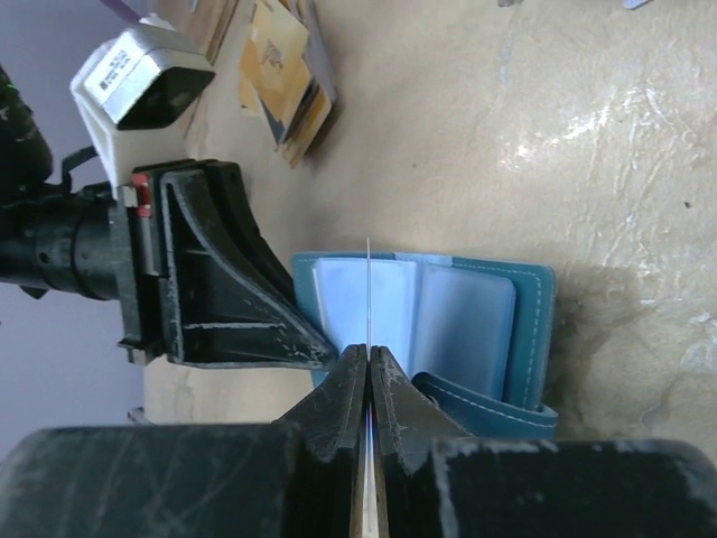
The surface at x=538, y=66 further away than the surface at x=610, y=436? yep
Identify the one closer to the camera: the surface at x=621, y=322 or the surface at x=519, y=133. the surface at x=621, y=322
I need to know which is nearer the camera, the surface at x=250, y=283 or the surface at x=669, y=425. the surface at x=669, y=425
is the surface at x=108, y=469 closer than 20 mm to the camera nope
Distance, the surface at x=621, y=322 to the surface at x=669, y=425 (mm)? 32 mm
